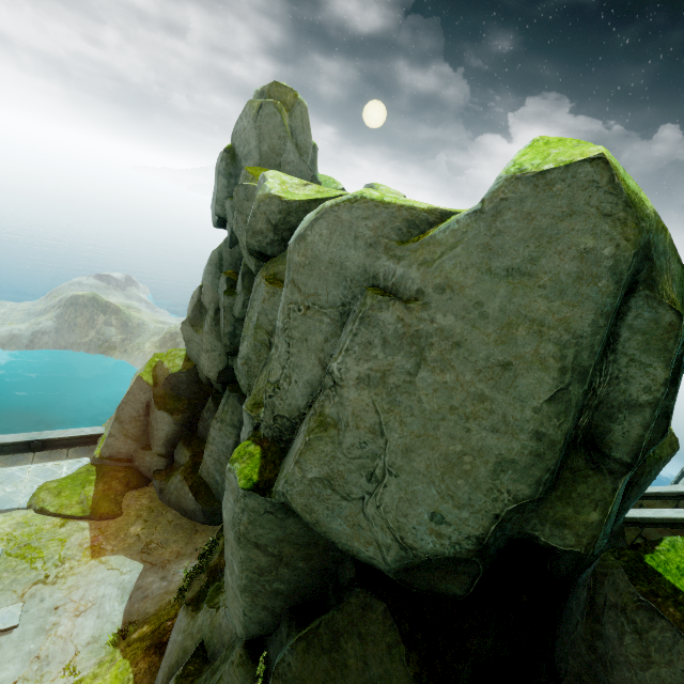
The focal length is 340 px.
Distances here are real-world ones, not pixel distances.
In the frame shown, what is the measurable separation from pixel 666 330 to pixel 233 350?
14.4 meters

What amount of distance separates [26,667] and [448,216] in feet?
59.7

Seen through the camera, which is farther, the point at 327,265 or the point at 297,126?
the point at 297,126

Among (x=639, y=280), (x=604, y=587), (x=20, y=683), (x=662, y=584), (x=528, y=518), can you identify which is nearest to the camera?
(x=639, y=280)

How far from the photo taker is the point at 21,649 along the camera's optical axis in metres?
11.5

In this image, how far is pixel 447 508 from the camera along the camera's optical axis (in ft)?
12.5

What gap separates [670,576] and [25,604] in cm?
1914

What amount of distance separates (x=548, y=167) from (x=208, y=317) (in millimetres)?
15780

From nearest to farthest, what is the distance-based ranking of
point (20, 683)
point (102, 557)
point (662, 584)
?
point (662, 584) < point (20, 683) < point (102, 557)

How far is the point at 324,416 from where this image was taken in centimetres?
459

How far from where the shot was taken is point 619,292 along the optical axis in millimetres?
3100

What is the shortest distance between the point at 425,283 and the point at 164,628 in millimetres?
14333

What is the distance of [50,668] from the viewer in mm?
11297

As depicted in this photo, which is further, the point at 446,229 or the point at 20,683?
the point at 20,683

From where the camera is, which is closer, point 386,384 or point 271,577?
point 386,384

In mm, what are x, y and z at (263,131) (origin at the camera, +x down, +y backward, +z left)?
(-8199, -13352, 3067)

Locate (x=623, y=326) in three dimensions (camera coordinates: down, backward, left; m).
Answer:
(-0.16, -3.53, -2.90)

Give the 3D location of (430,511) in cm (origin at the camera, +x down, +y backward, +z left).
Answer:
(193, -389, -100)

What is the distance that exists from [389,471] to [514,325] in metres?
2.16

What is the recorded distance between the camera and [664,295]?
11.2 ft

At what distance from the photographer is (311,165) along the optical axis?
53.6 feet

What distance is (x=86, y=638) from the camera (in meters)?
12.2

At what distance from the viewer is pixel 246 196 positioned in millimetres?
10703
